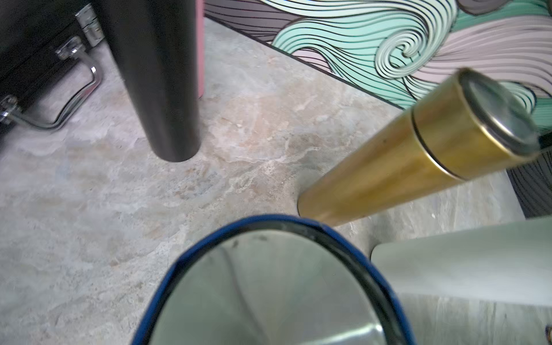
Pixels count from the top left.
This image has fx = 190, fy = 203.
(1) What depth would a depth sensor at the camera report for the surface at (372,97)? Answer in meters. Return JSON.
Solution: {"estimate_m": 0.471}
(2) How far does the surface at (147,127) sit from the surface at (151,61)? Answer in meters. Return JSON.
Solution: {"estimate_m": 0.091}
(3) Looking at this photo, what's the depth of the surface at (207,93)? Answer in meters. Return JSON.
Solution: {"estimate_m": 0.328}
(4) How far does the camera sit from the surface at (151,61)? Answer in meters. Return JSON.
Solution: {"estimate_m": 0.138}
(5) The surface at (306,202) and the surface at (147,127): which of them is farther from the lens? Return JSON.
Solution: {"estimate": "surface at (306,202)"}
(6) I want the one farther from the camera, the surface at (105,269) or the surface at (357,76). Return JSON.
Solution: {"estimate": "surface at (357,76)"}
